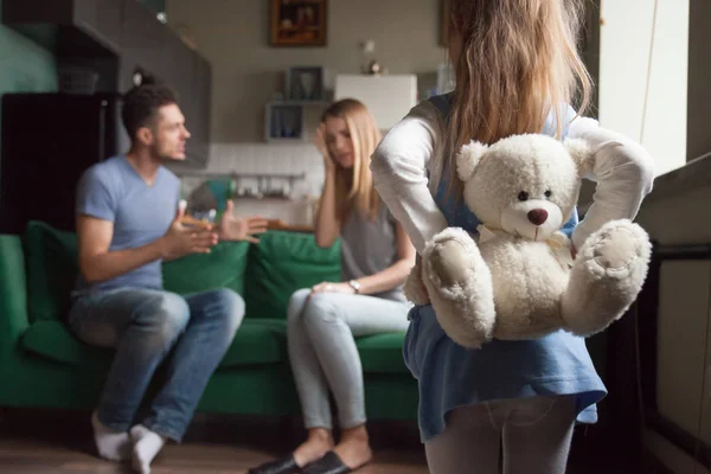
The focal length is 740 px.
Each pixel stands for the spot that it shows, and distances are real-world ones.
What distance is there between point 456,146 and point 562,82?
0.50 feet

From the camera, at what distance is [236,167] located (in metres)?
5.93

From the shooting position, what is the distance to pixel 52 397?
7.84 feet

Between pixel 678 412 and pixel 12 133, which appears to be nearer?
pixel 678 412

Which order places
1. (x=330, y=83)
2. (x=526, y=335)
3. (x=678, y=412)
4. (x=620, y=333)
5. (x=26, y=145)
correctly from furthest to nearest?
1. (x=330, y=83)
2. (x=26, y=145)
3. (x=620, y=333)
4. (x=678, y=412)
5. (x=526, y=335)

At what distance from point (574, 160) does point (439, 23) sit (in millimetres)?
5223

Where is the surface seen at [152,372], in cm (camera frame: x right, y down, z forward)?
(-62, 41, 225)

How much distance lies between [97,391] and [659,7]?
90.4 inches

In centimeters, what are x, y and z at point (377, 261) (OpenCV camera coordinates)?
(7, 8, 234)

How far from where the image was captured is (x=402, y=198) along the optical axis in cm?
89

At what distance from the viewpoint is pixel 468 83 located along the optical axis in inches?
36.1

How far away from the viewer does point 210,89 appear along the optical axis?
593 centimetres

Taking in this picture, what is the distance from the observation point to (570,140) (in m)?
0.89

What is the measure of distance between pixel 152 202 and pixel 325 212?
578 mm

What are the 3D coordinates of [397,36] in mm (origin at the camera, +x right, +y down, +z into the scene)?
(334, -1593, 5852)

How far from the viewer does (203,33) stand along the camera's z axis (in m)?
5.97

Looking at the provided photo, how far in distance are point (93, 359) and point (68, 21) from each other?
6.31ft

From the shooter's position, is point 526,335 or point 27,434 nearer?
point 526,335

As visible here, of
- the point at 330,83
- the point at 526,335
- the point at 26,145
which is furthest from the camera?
the point at 330,83

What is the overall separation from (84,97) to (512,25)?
3.19 m

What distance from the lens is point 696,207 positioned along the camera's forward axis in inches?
67.6

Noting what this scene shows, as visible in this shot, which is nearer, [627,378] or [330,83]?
[627,378]

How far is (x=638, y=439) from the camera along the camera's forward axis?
2.17 metres
